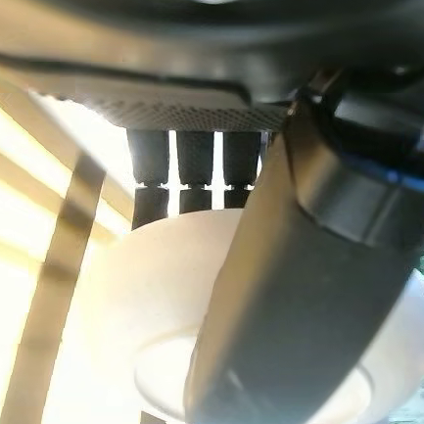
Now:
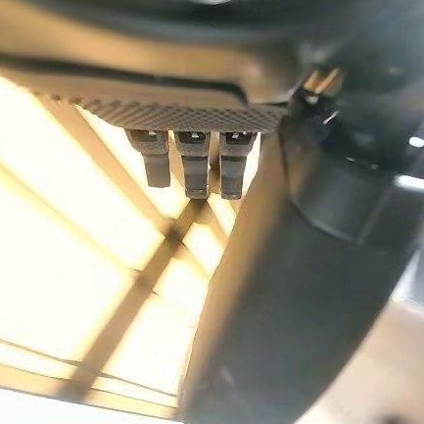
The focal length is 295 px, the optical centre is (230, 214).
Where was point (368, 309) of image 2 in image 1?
on the gripper
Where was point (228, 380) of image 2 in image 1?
moved
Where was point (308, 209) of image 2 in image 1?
moved
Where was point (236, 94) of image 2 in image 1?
on the gripper
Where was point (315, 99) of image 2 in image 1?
on the gripper
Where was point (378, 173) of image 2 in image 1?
on the gripper
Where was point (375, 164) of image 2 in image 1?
on the gripper
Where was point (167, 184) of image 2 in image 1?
moved
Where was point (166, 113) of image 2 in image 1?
on the gripper
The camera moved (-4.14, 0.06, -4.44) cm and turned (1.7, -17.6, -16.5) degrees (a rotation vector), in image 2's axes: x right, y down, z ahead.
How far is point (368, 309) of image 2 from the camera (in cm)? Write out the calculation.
Match in image 1: it moves with the camera, so can't triangulate
Depth by eye ≈ 7.4 cm
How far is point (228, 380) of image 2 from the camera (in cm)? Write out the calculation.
Match in image 1: it moved, so can't triangulate
Depth by eye ≈ 8.5 cm
